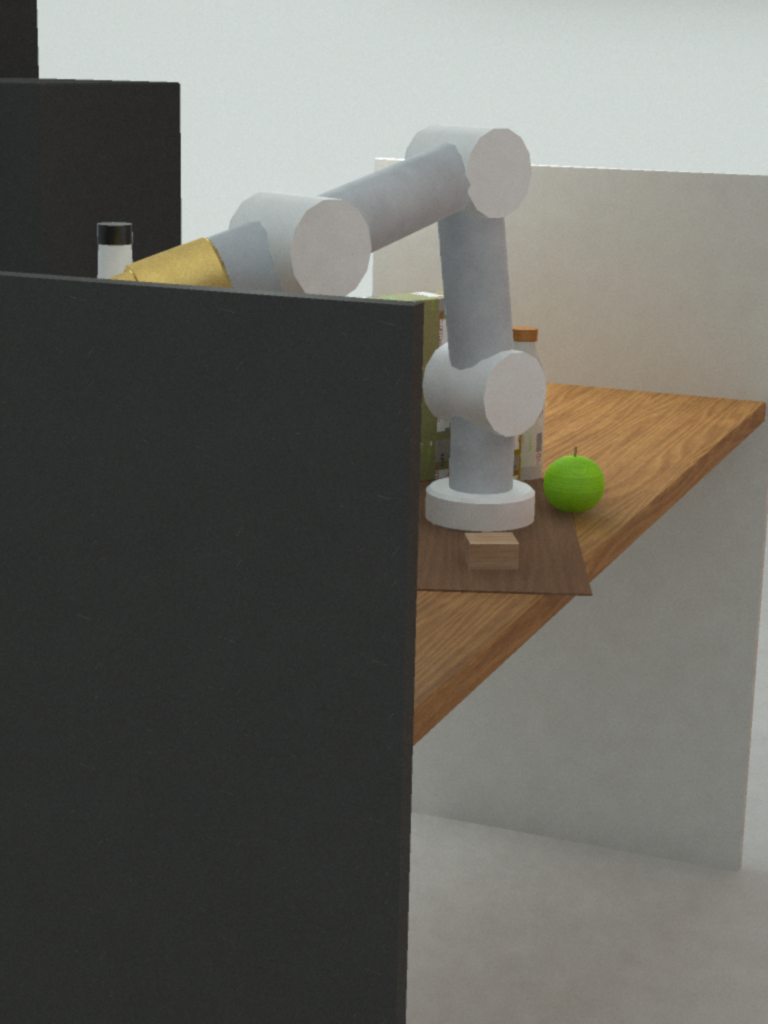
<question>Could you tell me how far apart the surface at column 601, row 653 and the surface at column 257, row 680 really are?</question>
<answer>roughly 1.44 metres</answer>
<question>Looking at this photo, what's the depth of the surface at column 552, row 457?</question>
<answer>roughly 2.08 metres</answer>
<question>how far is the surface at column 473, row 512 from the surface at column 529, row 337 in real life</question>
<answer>roughly 0.29 metres</answer>
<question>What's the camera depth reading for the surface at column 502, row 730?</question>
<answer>roughly 2.72 metres</answer>
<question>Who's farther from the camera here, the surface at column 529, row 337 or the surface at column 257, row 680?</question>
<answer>the surface at column 529, row 337</answer>
